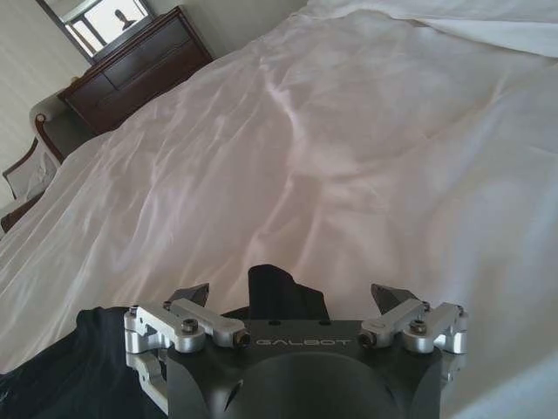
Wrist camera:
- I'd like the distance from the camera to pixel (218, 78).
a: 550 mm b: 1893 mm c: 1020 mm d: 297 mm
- c
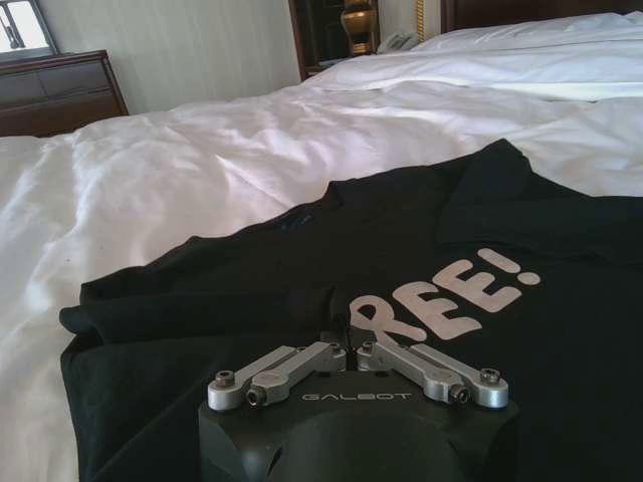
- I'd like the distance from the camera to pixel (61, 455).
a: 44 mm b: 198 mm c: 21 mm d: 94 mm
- b
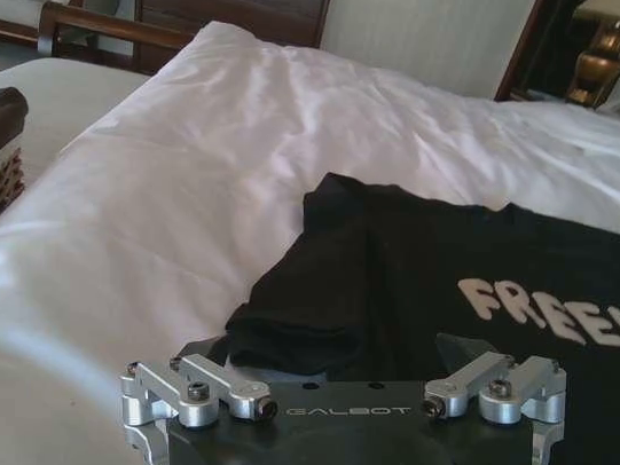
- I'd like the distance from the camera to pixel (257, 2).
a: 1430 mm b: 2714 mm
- b
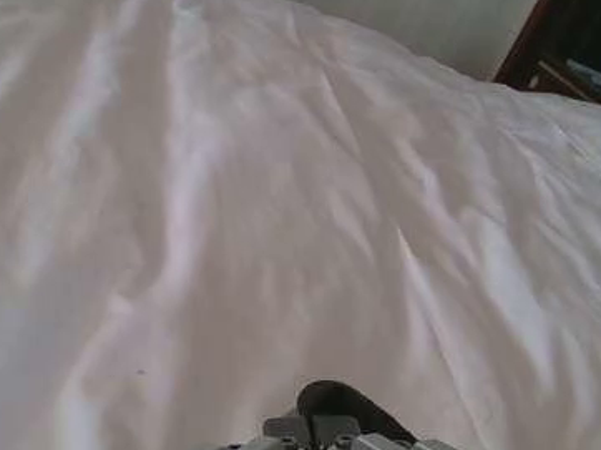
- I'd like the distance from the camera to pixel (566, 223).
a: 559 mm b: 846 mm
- b
